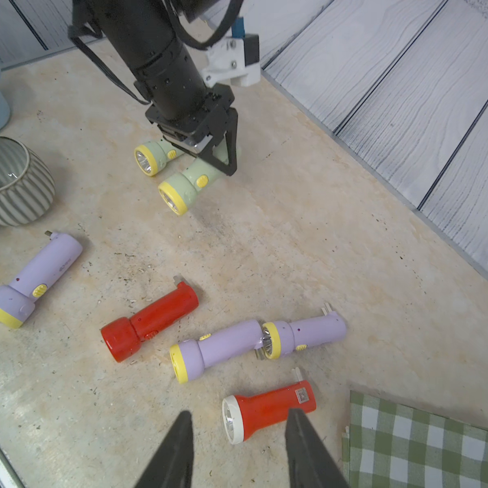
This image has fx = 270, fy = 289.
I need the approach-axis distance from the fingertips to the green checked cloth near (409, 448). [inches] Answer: 6.0 in
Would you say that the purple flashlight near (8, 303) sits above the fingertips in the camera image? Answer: Yes
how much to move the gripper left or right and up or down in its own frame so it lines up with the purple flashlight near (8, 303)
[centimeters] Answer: Left by 26.8 cm, down by 9.1 cm
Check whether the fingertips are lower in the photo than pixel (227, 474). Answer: No
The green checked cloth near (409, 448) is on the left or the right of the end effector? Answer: Right
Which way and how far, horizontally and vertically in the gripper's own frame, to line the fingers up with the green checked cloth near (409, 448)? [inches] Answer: Right by 8.4 in, down by 10.7 in
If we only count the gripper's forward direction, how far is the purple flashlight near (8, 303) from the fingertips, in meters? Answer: 0.190 m
